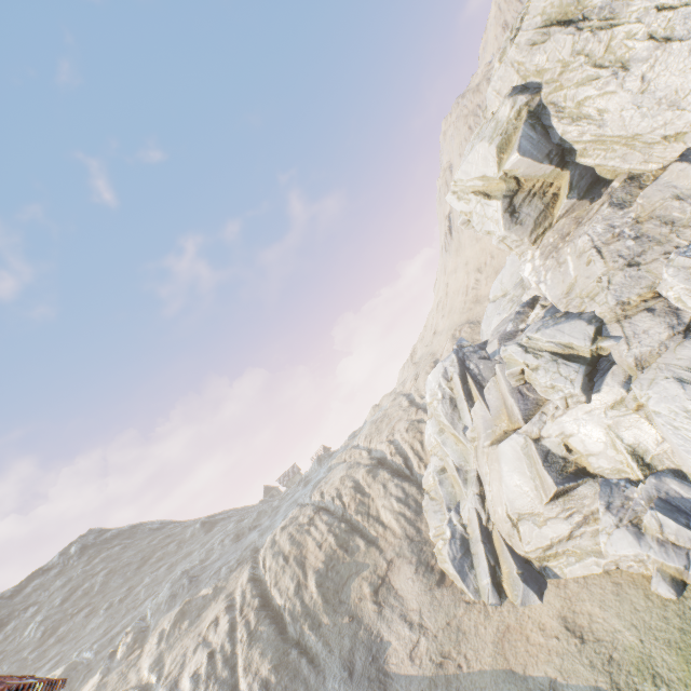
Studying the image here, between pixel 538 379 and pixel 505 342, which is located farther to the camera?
pixel 505 342

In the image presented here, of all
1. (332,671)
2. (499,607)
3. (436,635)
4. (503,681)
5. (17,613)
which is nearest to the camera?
(503,681)

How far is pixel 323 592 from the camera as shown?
88.2ft

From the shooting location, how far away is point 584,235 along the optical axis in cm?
2012

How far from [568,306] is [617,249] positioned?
145 inches

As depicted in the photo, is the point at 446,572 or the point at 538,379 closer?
the point at 538,379

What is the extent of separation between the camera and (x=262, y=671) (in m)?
23.1

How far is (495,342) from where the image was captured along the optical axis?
25016 millimetres

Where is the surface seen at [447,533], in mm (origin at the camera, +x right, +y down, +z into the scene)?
(6820, 12593, 23094)

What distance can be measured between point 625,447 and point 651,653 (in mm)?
7401

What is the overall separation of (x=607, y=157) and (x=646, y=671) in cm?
2317

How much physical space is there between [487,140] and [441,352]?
3100 cm

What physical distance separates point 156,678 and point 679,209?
50.3 meters

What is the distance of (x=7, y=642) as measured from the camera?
61.0 metres

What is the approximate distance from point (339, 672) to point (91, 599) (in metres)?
69.1

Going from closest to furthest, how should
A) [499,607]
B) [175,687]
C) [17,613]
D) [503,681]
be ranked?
[503,681] < [499,607] < [175,687] < [17,613]

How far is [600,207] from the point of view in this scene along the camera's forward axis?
65.6 ft

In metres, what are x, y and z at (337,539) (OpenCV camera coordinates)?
(-0.74, 17.61, 31.39)

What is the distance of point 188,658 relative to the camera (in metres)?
29.8

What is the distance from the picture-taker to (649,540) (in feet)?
43.9

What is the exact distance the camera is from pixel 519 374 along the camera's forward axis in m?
21.3

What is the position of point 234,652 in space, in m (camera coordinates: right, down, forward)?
(-8.59, 23.85, 26.83)

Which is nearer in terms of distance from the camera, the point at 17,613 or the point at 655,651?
the point at 655,651
